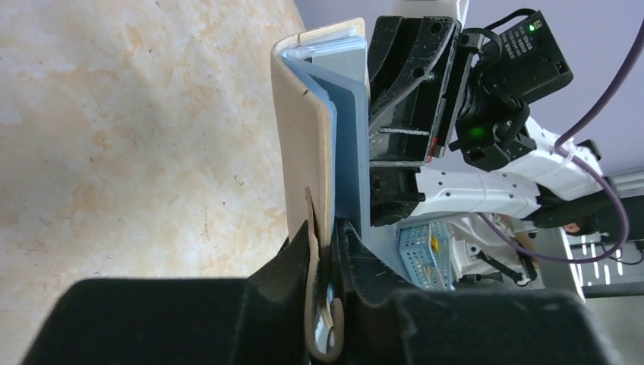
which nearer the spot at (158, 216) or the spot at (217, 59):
the spot at (158, 216)
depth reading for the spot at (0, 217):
19.0cm
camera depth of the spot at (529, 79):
26.4cm
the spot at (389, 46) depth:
23.1cm
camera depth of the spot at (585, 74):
62.4cm
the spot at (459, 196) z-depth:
48.6cm
